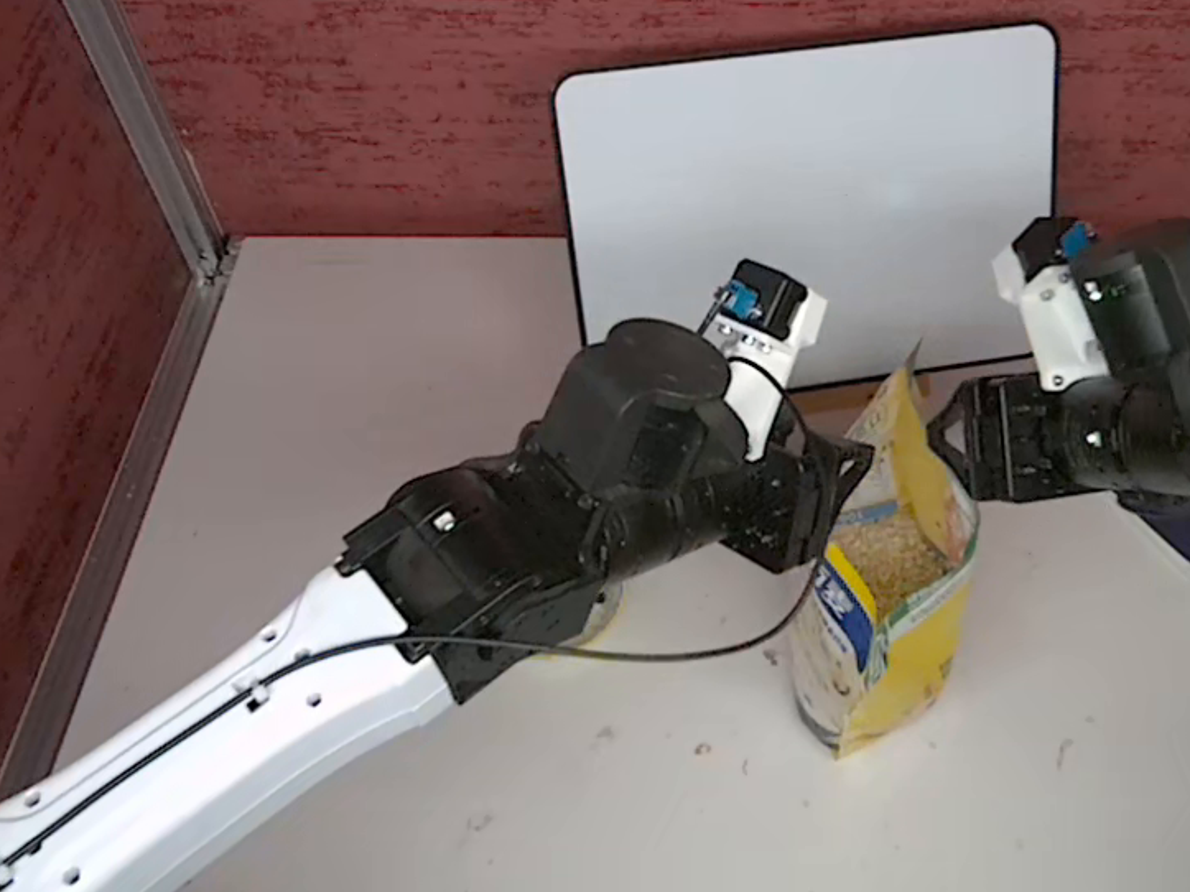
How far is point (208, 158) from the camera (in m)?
1.188
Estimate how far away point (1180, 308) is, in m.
0.505
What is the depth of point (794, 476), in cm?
58.1
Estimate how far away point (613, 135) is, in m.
0.930
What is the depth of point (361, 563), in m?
0.474
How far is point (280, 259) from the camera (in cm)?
123.0
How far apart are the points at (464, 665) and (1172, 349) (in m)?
0.327
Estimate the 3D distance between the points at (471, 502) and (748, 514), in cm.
15.5
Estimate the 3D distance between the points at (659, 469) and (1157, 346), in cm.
22.5
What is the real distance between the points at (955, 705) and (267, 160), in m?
0.834
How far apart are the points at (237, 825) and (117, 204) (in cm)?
82.9
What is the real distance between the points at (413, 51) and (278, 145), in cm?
19.3
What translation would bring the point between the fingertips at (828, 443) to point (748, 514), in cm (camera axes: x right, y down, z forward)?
-4.9, 2.9, -9.1
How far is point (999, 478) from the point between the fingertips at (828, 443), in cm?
11.1
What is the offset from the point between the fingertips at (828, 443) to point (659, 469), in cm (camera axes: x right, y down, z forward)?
-8.8, -0.2, -18.3
